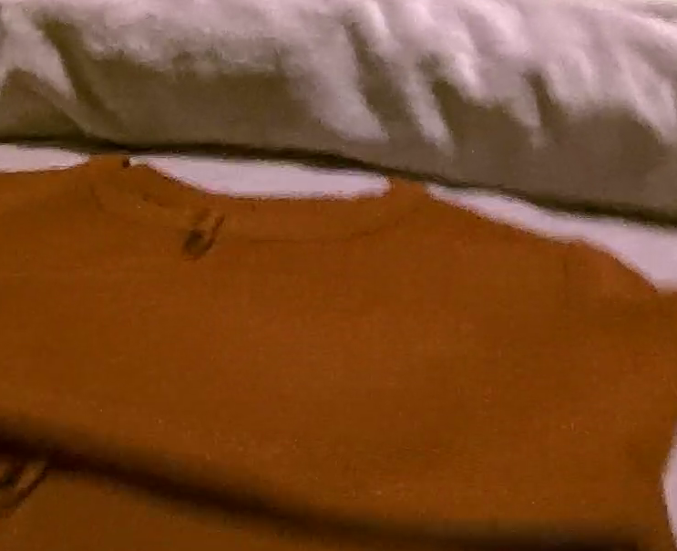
Could you tell me how far apart the spot at (99, 439) and the spot at (394, 312) really are?
a: 14.2 cm b: 10.1 cm c: 20.0 cm d: 7.2 cm
a
What's the distance to the spot at (99, 439) from the camera position?
a: 11.7 cm b: 31.1 cm c: 50.7 cm d: 19.0 cm
d
How far does the spot at (601, 61) lie from the point of view of this shot?
a: 42.3 cm b: 20.8 cm
a
